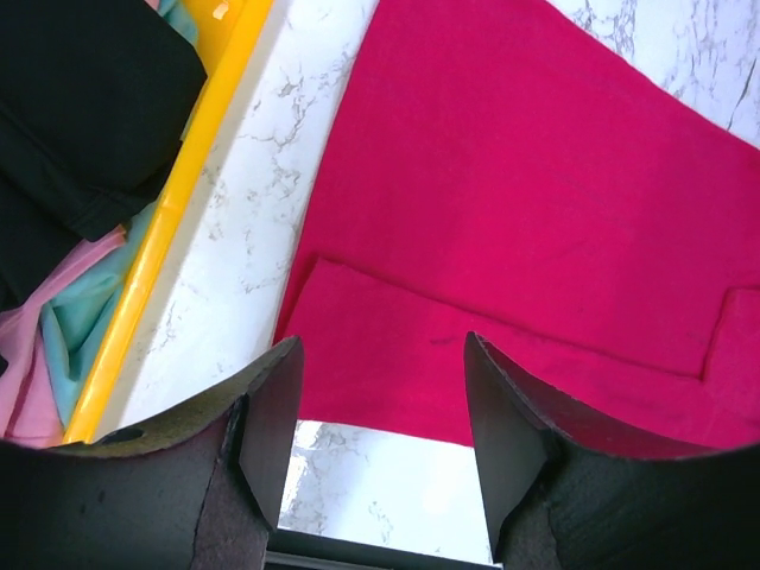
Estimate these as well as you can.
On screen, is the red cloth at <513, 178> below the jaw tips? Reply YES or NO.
NO
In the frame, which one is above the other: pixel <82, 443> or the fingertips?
the fingertips
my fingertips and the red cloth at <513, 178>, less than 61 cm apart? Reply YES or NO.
YES
